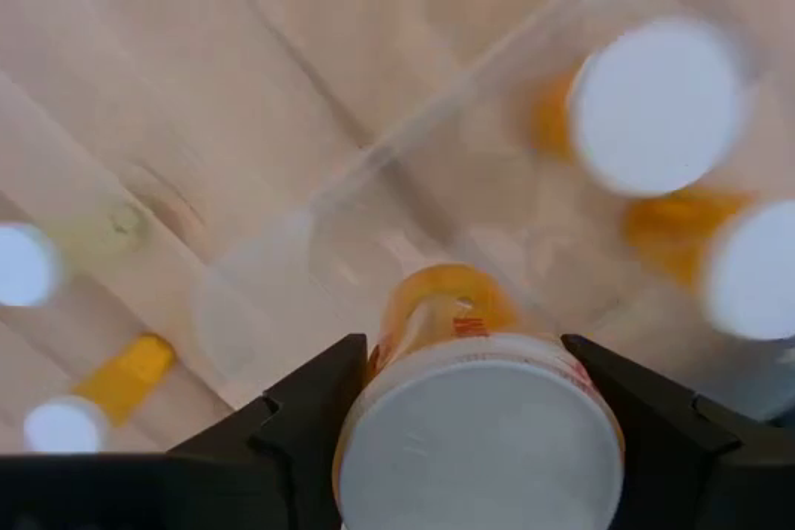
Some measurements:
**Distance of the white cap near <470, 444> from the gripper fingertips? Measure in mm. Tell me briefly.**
From the fingertips, the distance to the white cap near <470, 444> comes to 37 mm.

